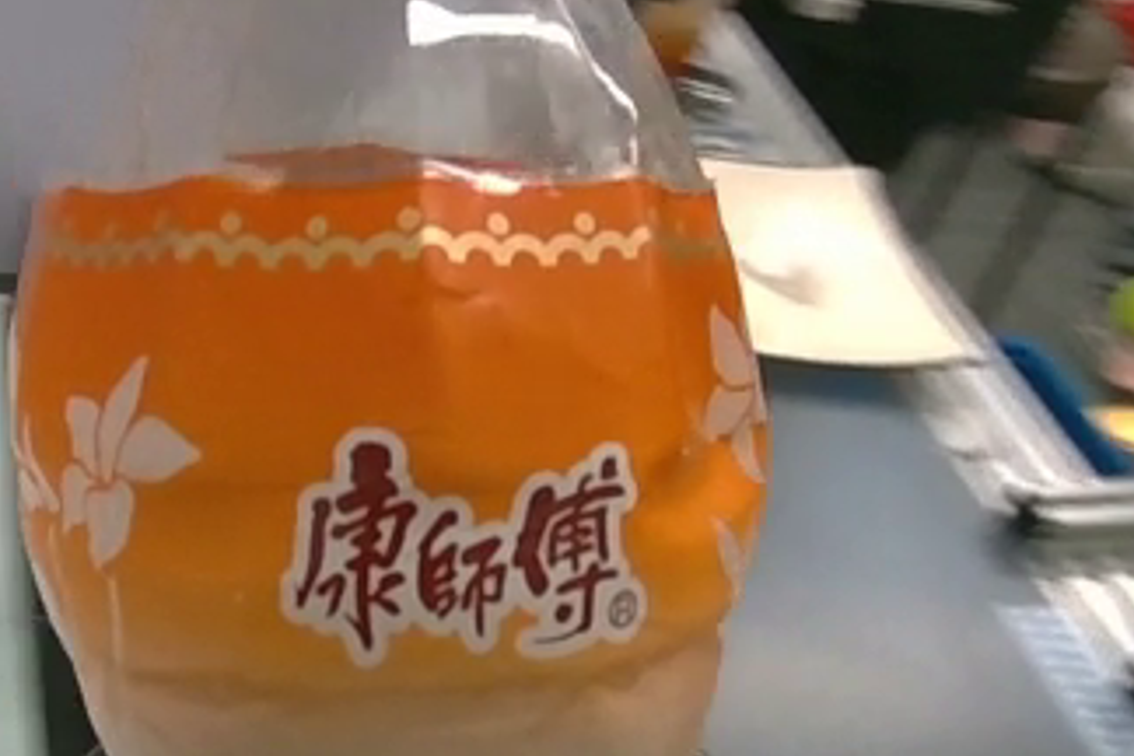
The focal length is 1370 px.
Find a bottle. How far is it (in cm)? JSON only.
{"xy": [390, 411], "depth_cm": 8.2}
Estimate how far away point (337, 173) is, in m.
0.085
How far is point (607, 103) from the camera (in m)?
0.094
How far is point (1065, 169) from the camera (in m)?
2.774
